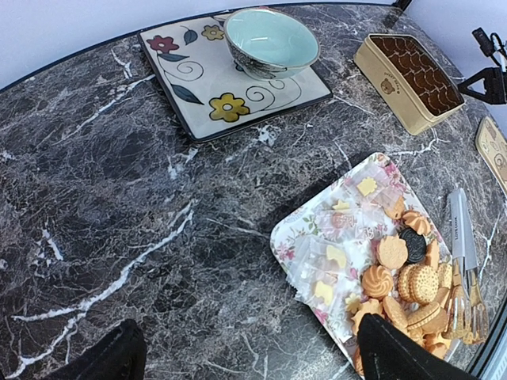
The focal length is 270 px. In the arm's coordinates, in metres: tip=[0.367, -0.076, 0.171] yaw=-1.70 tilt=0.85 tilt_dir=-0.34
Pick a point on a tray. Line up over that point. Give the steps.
Tray: pixel (306, 237)
Going straight down, the gripper lands at: (213, 314)
Error right in the image: about 0.091 m
Error up in the image: about 0.074 m
Image right, in the arm's axes = (cos(yaw), sin(yaw)) = (cos(-1.70), sin(-1.70)) = (-0.129, -0.992)
Image up, in the arm's axes = (-sin(yaw), cos(yaw)) = (0.992, -0.129)
Move = error right * image right + error up * image up = 0.091 * (-0.129, -0.992) + 0.074 * (0.992, -0.129) = (0.062, -0.100) m
Goal = tip + move = (0.367, -0.076) + (0.062, -0.100) = (0.429, -0.176) m
Distance to move = sqrt(0.062^2 + (-0.100)^2) = 0.118 m
Lined up to begin with (within 0.02 m)? 0.118 >= 0.02, so no
